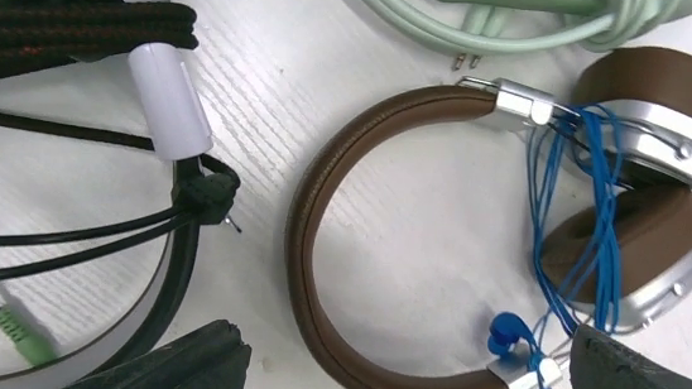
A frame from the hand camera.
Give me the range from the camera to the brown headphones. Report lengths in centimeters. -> 22.8 centimetres
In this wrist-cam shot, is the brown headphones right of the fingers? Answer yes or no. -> yes
